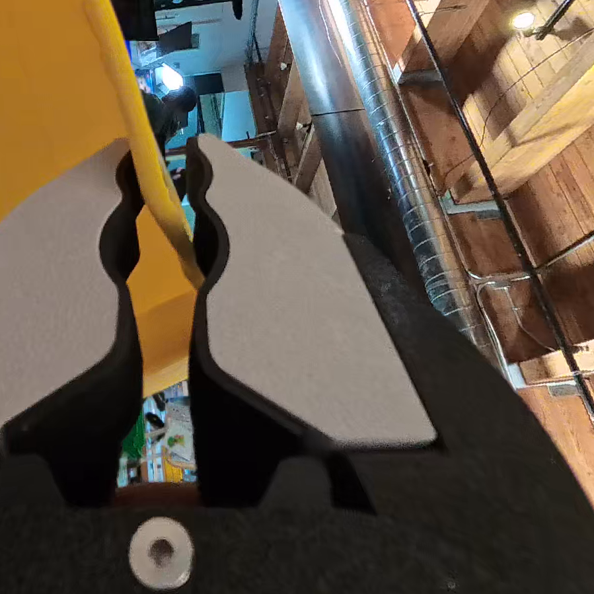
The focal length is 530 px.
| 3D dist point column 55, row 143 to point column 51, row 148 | 3mm. |
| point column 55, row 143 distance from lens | 206mm. |
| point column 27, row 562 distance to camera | 50mm. |
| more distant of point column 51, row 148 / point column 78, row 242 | Point column 51, row 148. |
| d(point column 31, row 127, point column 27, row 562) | 212mm. |
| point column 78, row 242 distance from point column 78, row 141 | 144mm. |
